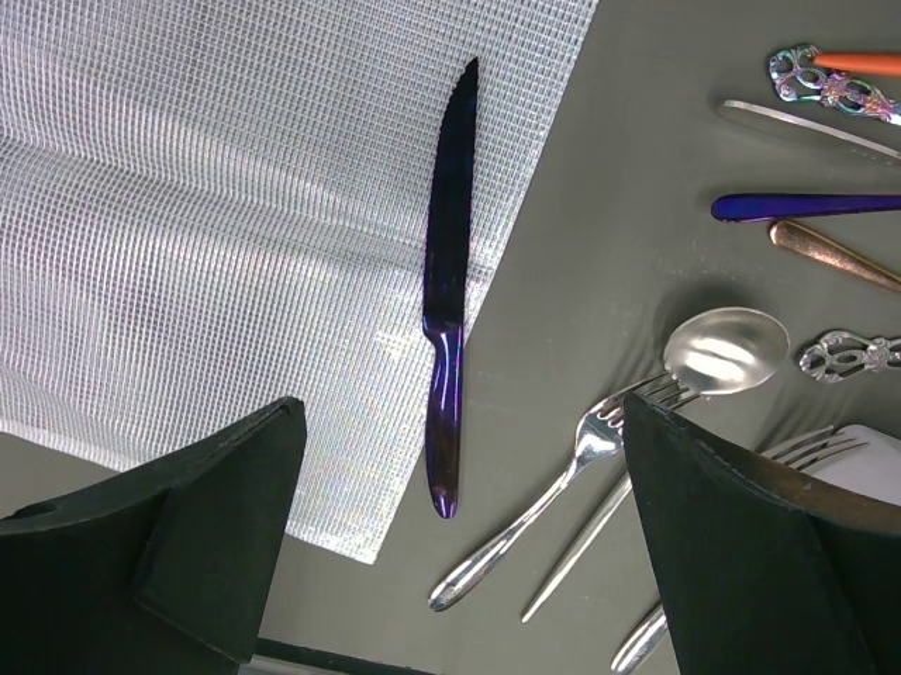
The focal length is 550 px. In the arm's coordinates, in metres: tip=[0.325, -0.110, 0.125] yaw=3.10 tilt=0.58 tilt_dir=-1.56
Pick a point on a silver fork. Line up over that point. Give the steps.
Silver fork: at (599, 432)
Where the gripper would land: (473, 312)
Offset right in the picture ≈ 0.061 m
Offset up in the picture ≈ -0.062 m
Picture right, in the arm's axes = (cos(yaw), sin(yaw)) = (cos(3.10), sin(3.10)) = (-0.999, 0.042)
Picture up, in the arm's axes = (-sin(yaw), cos(yaw)) = (-0.042, -0.999)
Move = offset right × picture right + offset up × picture up = 0.061 × (-0.999, 0.042) + (-0.062) × (-0.042, -0.999) = (-0.058, 0.065) m
Target = tip + move = (0.325, -0.110) + (-0.058, 0.065) = (0.267, -0.045) m
Length of the move = √((-0.058)² + 0.065²) = 0.087 m
Already lined up (within 0.02 m)? 0.087 ≥ 0.02, so no
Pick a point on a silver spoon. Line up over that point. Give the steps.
Silver spoon: at (727, 350)
Where the gripper would land: (473, 312)
Offset right in the picture ≈ 0.108 m
Offset up in the picture ≈ -0.013 m
Picture right, in the arm's axes = (cos(yaw), sin(yaw)) = (cos(3.10), sin(3.10)) = (-0.999, 0.042)
Picture up, in the arm's axes = (-sin(yaw), cos(yaw)) = (-0.042, -0.999)
Move = offset right × picture right + offset up × picture up = 0.108 × (-0.999, 0.042) + (-0.013) × (-0.042, -0.999) = (-0.107, 0.018) m
Target = tip + move = (0.325, -0.110) + (-0.107, 0.018) = (0.218, -0.092) m
Length of the move = √((-0.107)² + 0.018²) = 0.109 m
Already lined up (within 0.02 m)? 0.109 ≥ 0.02, so no
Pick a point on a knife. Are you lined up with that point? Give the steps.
Knife: at (455, 158)
Where the gripper would land: (473, 312)
Offset right in the picture ≈ -0.007 m
Offset up in the picture ≈ 0.067 m
Picture right, in the arm's axes = (cos(yaw), sin(yaw)) = (cos(3.10), sin(3.10)) = (-0.999, 0.042)
Picture up, in the arm's axes = (-sin(yaw), cos(yaw)) = (-0.042, -0.999)
Move = offset right × picture right + offset up × picture up = -0.007 × (-0.999, 0.042) + 0.067 × (-0.042, -0.999) = (0.004, -0.067) m
Target = tip + move = (0.325, -0.110) + (0.004, -0.067) = (0.329, -0.177) m
Length of the move = √(0.004² + (-0.067)²) = 0.067 m
Lined up (within 0.02 m)? 0.067 ≥ 0.02, so no
